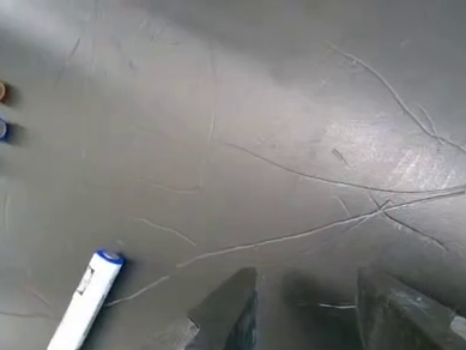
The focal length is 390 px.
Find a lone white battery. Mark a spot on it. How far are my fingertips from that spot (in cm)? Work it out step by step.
Where the fingertips would meet: pixel (304, 285), depth ≈ 10.9 cm
Lone white battery: pixel (84, 305), depth ≈ 13.8 cm
Ahead = object depth - fingertip depth = 13.8 - 10.9 = 2.9 cm
Right of the fingertips ≈ -7.5 cm
Down from the fingertips ≈ 1.2 cm
Total distance = sqrt(ahead^2 + right^2 + down^2) = sqrt(2.9^2 + (-7.5)^2 + 1.2^2) = 8.1 cm
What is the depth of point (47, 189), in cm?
16.3
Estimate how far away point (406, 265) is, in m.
0.113
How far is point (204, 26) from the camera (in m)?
0.146
